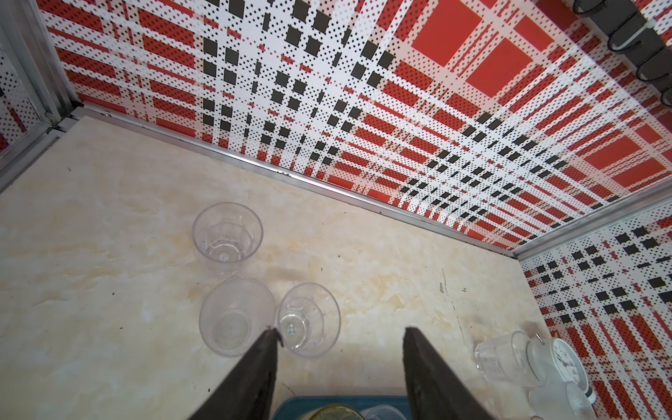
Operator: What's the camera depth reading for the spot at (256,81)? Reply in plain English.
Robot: It's 40cm away.
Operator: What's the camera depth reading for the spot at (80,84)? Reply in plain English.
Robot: It's 40cm away.
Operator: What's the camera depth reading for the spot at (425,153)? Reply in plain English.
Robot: It's 53cm away.
